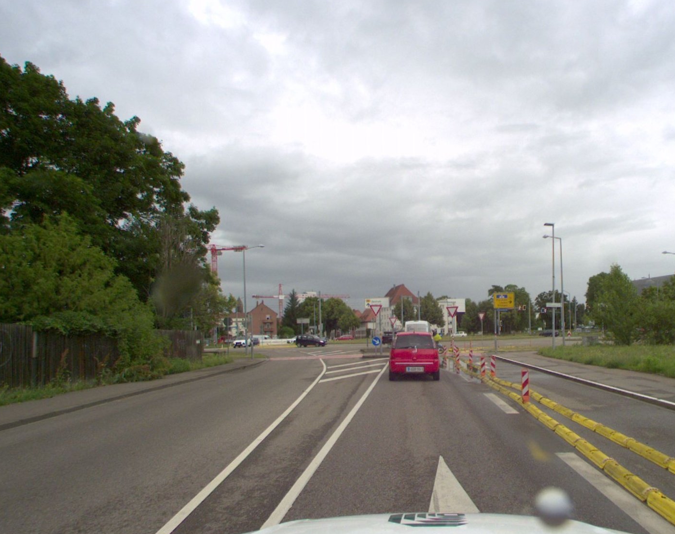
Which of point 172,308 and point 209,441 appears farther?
point 172,308

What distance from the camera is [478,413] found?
8344 millimetres

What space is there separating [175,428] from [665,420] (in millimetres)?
8407

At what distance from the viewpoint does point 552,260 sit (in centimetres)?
2783

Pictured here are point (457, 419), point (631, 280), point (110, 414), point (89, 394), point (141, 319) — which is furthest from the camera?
point (631, 280)

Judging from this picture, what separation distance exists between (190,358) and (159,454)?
21125mm

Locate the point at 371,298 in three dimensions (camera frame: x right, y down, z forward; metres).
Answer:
(2.73, 2.30, 34.27)

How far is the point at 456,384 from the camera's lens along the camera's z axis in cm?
1314

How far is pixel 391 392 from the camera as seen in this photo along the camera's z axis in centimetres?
1158

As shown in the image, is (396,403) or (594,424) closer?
(594,424)

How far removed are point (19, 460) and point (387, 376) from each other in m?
11.2

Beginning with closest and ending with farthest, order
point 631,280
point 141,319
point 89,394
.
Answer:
1. point 89,394
2. point 141,319
3. point 631,280

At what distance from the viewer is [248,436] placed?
7339mm

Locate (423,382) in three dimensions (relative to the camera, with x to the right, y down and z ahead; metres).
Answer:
(2.69, 3.50, 13.85)

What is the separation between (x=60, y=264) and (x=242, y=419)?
15.4 meters

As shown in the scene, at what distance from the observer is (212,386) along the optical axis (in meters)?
16.4

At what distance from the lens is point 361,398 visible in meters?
10.8

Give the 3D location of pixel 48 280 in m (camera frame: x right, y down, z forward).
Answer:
(-10.41, 0.68, 19.69)

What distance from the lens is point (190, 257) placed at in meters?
28.5

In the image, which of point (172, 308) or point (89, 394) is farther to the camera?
point (172, 308)

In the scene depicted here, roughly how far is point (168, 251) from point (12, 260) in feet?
30.4

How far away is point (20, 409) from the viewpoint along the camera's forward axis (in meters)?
12.0

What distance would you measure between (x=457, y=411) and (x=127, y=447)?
5.41 metres
